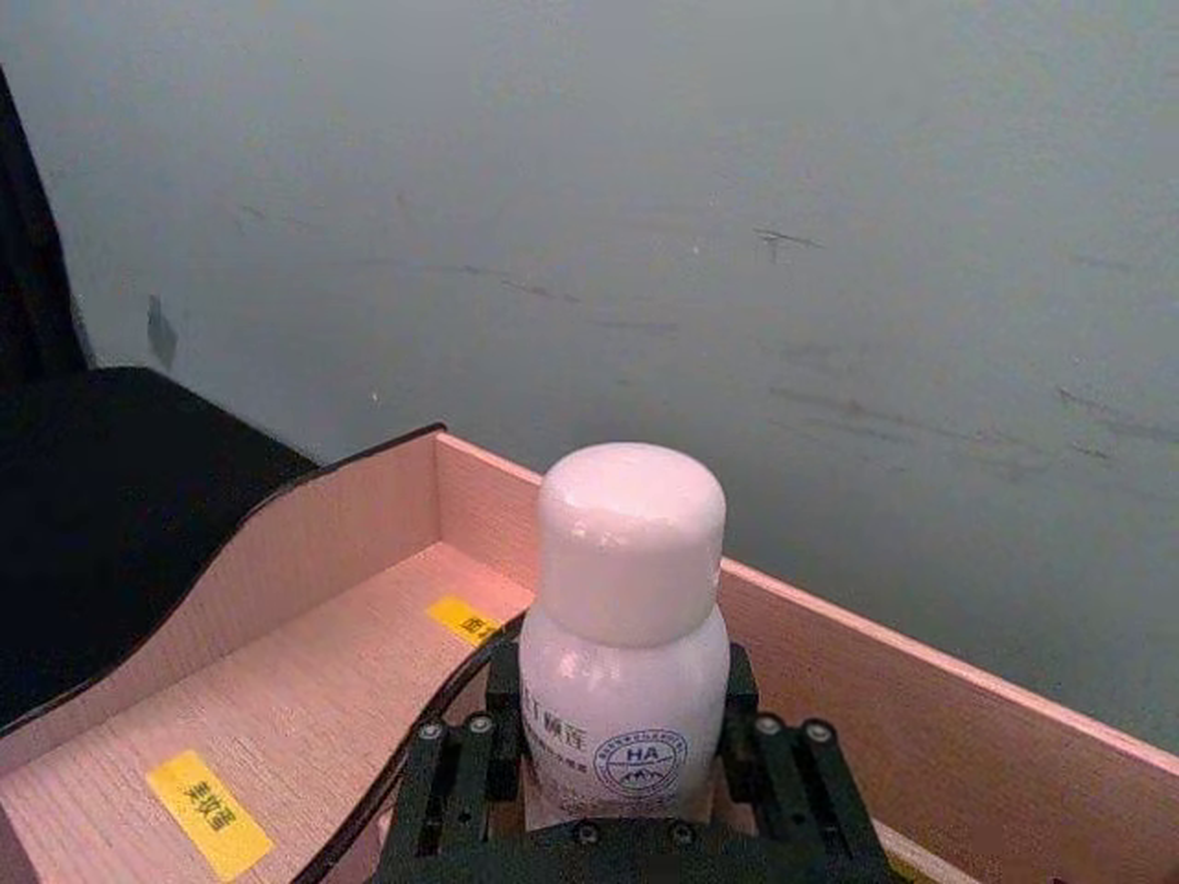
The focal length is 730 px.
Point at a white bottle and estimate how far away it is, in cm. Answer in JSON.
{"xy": [623, 639], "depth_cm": 12.4}
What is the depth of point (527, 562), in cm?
29.4
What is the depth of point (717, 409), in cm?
31.8
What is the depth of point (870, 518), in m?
0.289
